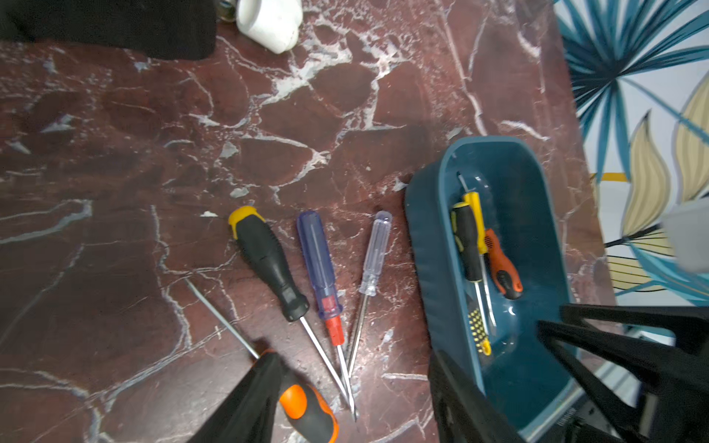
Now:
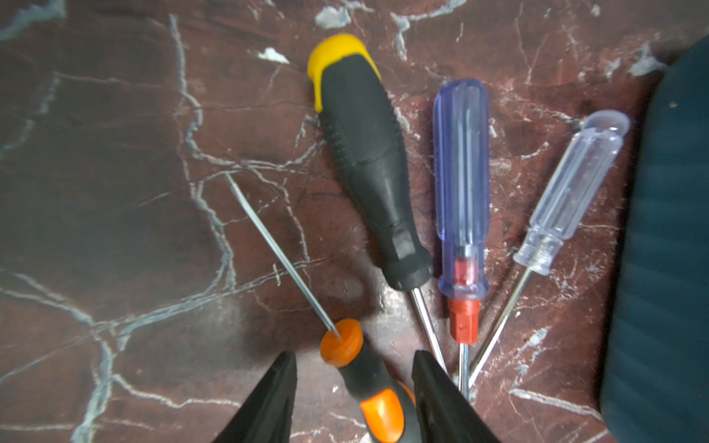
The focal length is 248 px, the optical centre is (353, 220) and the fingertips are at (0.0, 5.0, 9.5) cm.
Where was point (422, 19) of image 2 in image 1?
[285, 185]
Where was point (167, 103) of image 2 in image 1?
[148, 247]
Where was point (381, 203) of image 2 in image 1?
[274, 276]
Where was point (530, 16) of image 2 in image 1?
[337, 175]
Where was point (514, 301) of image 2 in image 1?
[363, 314]
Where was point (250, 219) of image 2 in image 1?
[201, 301]
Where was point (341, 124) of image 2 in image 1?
[248, 244]
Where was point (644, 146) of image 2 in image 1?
[408, 222]
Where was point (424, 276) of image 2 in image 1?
[303, 309]
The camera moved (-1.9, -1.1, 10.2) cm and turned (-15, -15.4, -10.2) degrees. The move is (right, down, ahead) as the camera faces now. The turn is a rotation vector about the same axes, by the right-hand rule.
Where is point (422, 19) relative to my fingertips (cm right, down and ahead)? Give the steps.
Match in image 1: (285, 185)
Lens distortion: small
With the camera's turn undone = (285, 185) rotated by (15, 15.4, 10.2) degrees = (364, 111)
Shift in y = 111 - 19 = 92 px
Pixels from centre = 111 - 220 = -109 px
Depth = (focal length * move down - pixels from centre * move ahead) / shift = (248 * (-1.1) - (-109) * 10.2) / 92 = (-272.8 - (-1111.8)) / 92 = 839 / 92 = 9.1 cm
Right of the camera: about 2.5 cm
Down from the camera: about -6.9 cm
From the fingertips = (right, down, depth) - fingertips = (2.5, -6.9, 9.1) - (0.0, 5.0, 9.5) = (2.5, -11.9, -0.4) cm
Is that point where the fingertips would close? no
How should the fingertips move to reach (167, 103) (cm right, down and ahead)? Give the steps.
Match in image 1: (148, 247)
Lens distortion: small
With the camera's turn undone = (148, 247) rotated by (15, 15.4, 10.2) degrees = (243, 156)
Shift in x = 243 - 167 = 76 px
Pixels from centre = 243 - 353 = -110 px
Depth = (focal length * move right - pixels from centre * move ahead) / shift = (248 * (-1.9) - (-110) * 10.2) / 76 = (-471.2 - (-1122)) / 76 = 650.8 / 76 = 8.6 cm
Right of the camera: about -6.4 cm
Down from the camera: about -3.8 cm
From the fingertips = (right, down, depth) - fingertips = (-6.4, -3.8, 8.6) - (0.0, 5.0, 9.5) = (-6.4, -8.8, -0.9) cm
Is that point where the fingertips would close? no
